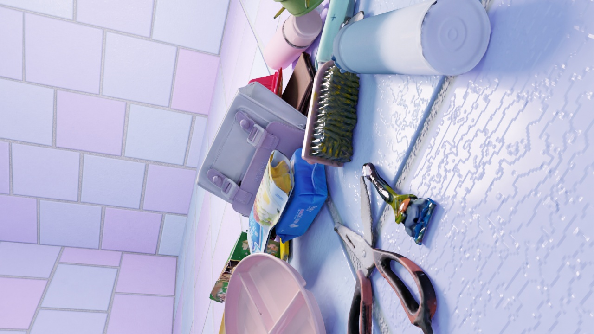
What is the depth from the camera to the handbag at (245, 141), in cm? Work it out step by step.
Edges: (282, 99), (216, 196)
Real size across the line of sight ≈ 20.2 cm
Size in the image = √((282 - 216)² + (196 - 99)²) = 117 px
Focal length ≈ 430 px
Depth = focal length × real size / size in the image = 430 × 20.2 / 117 = 74.2 cm
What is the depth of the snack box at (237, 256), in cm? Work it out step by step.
Edges: (245, 231), (211, 299)
Real size across the line of sight ≈ 14.1 cm
Size in the image = √((245 - 211)² + (299 - 231)²) = 76 px
Depth = focal length × real size / size in the image = 430 × 14.1 / 76 = 79.8 cm
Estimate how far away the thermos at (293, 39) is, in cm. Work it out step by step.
Edges: (284, 0), (284, 68)
Real size across the line of sight ≈ 13.3 cm
Size in the image = 68 - 0 = 68 px
Depth = focal length × real size / size in the image = 430 × 13.3 / 68 = 84.1 cm
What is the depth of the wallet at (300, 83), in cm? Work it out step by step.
Edges: (306, 52), (294, 107)
Real size across the line of sight ≈ 10.4 cm
Size in the image = √((306 - 294)² + (107 - 52)²) = 56 px
Depth = focal length × real size / size in the image = 430 × 10.4 / 56 = 79.9 cm
